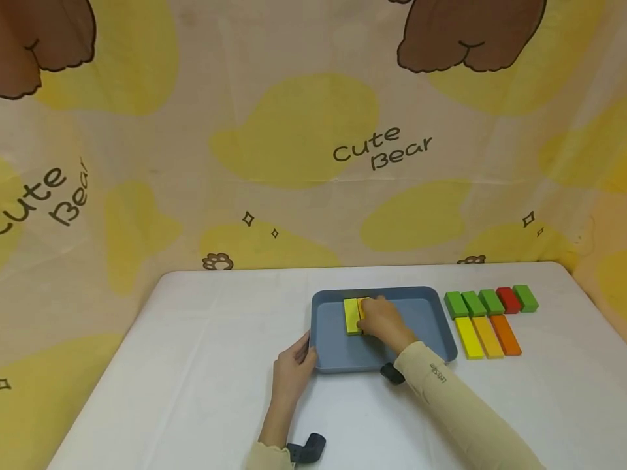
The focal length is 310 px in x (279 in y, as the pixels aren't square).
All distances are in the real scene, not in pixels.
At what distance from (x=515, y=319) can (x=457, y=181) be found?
0.34 m

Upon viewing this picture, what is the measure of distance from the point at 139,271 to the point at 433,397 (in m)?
0.66

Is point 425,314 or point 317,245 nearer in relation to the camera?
point 425,314

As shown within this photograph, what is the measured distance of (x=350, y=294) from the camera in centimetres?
68.5

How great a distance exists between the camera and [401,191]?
625 mm

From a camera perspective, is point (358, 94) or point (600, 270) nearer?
point (358, 94)

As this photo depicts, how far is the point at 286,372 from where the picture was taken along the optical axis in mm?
519

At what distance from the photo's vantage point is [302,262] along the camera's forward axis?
78.4 cm

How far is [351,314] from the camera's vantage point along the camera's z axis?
2.123ft

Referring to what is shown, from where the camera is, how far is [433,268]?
749 millimetres

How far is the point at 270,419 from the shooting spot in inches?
18.82

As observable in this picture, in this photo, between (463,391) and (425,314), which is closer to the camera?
(463,391)

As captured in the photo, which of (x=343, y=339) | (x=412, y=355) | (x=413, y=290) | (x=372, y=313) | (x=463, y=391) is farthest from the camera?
(x=413, y=290)

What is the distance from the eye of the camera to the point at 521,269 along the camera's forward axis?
0.71 meters

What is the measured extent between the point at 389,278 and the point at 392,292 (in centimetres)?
4.1

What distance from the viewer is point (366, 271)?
0.78 m

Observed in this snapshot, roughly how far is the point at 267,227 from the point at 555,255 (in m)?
0.72

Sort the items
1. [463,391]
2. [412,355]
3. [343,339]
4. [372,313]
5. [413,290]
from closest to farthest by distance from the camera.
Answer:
1. [463,391]
2. [412,355]
3. [372,313]
4. [343,339]
5. [413,290]

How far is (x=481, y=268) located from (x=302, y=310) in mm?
454

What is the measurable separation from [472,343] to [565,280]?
1.052 feet

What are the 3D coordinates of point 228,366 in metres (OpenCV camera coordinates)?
(-0.157, 0.273, 0.599)

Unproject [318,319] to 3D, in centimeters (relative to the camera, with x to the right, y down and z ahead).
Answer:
(1.1, 20.1, 66.2)

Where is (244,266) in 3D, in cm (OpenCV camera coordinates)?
(-17.2, 8.8, 80.1)
